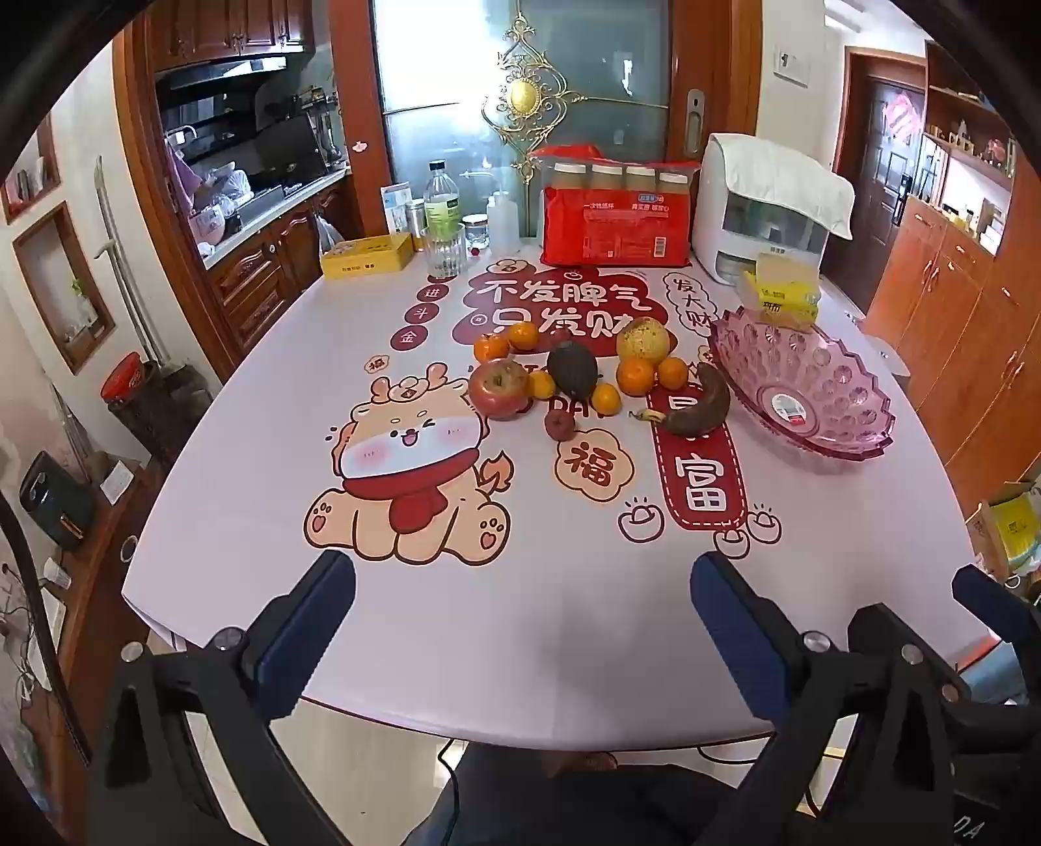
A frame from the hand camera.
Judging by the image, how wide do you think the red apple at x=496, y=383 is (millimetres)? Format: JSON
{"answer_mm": 62}
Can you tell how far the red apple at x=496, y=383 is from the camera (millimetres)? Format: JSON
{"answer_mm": 413}
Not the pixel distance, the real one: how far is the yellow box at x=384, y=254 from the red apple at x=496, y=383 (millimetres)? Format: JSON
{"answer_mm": 481}
